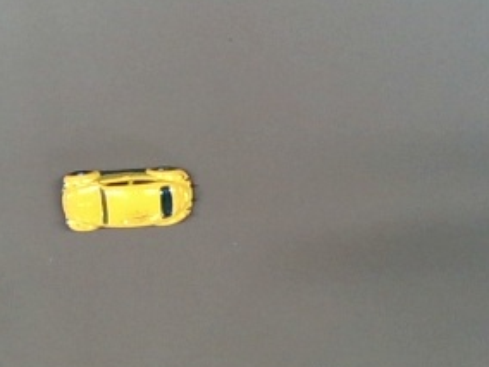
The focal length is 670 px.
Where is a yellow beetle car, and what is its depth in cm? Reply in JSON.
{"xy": [152, 197], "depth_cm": 52.1}
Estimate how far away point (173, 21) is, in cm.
53.1
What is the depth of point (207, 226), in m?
0.56
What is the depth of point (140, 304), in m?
0.57
